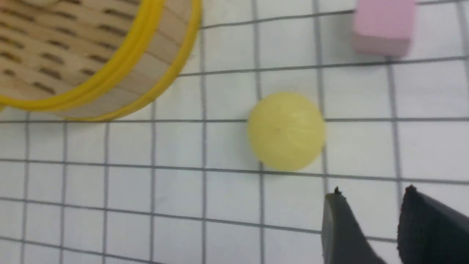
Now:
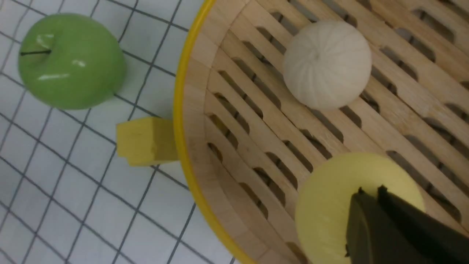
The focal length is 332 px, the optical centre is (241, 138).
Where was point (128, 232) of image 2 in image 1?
out of view
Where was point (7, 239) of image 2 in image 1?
out of view
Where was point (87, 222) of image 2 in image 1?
out of view
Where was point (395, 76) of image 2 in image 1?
out of view
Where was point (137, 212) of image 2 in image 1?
out of view
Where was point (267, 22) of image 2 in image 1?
out of view
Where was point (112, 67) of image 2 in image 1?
out of view
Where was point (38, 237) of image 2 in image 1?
out of view
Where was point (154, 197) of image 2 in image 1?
out of view
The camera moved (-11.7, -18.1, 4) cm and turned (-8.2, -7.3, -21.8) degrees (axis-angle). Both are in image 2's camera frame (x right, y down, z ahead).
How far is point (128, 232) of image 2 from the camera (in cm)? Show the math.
Match in image 1: out of view, so can't triangulate
Estimated depth ≈ 34.8 cm
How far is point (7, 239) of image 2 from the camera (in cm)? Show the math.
Match in image 1: out of view, so can't triangulate
Estimated depth ≈ 41.6 cm
